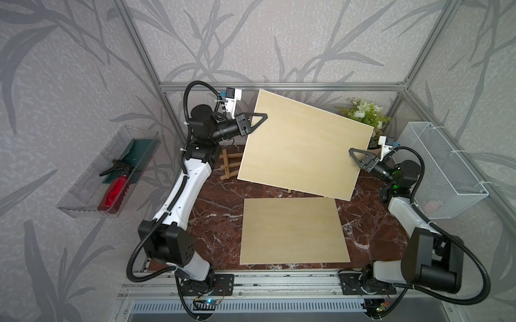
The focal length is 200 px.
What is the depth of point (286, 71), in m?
0.927
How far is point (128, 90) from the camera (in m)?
0.788
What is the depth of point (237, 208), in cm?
95.5
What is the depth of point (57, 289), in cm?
52.8
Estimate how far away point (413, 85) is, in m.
0.934
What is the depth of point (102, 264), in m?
0.670
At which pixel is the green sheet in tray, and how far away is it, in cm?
(141, 154), 68.7 cm
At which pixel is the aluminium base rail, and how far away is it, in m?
(135, 296), 0.737 m
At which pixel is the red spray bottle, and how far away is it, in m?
(111, 200), 0.570 m
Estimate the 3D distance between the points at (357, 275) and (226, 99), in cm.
79.9
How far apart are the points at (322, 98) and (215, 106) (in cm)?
63.9
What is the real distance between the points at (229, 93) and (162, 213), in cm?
36.7
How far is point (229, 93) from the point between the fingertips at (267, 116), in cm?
13.4
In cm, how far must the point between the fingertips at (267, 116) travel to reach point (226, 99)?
13.5
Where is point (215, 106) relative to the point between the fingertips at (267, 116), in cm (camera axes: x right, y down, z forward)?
-15.4, -2.3, -4.0
